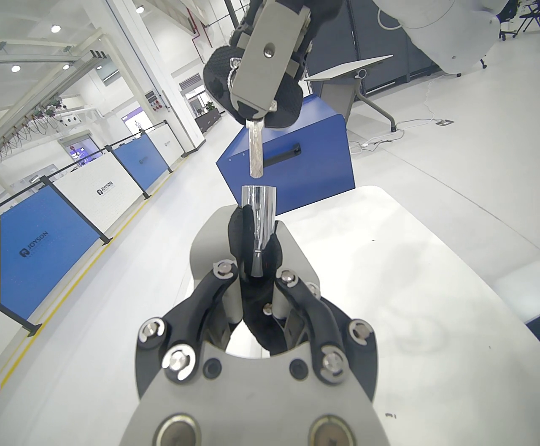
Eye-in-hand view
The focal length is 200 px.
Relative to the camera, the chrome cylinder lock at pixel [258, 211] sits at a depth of eleven centimetres.
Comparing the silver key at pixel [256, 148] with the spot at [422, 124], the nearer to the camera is the silver key at pixel [256, 148].
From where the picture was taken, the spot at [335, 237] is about fifty centimetres away.
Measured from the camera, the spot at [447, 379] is twenty-three centimetres away.
